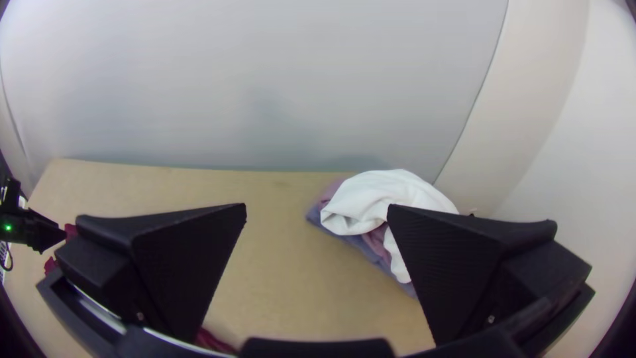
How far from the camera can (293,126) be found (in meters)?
0.55

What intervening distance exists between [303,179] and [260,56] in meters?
0.30

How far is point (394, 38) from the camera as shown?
45.1cm

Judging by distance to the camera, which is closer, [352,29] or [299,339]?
[299,339]

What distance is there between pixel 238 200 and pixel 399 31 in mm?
518

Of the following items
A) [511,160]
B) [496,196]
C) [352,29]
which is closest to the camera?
[352,29]

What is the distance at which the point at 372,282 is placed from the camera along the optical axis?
358mm

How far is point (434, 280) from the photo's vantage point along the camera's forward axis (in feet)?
0.21

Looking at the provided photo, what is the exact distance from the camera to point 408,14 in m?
0.41

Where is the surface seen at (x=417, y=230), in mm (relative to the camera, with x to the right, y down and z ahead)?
(38, 30, 78)

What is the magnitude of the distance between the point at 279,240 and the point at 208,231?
0.37m

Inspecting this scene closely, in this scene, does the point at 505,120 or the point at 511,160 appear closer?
the point at 505,120

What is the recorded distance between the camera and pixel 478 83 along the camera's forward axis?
0.56 meters

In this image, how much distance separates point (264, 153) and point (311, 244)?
0.895ft

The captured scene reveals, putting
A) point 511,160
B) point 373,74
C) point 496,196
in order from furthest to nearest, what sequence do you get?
point 496,196, point 511,160, point 373,74

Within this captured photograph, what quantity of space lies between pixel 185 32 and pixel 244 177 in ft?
1.17

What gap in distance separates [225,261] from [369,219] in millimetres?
292

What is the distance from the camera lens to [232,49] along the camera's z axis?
1.334 ft

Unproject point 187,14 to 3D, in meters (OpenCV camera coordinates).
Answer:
(-0.259, -0.272, 0.335)

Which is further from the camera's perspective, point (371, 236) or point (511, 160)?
point (511, 160)

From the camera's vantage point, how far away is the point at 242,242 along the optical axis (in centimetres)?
38.8

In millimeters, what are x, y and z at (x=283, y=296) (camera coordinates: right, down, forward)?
(-58, 239, 321)

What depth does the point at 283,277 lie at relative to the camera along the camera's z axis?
0.35 metres
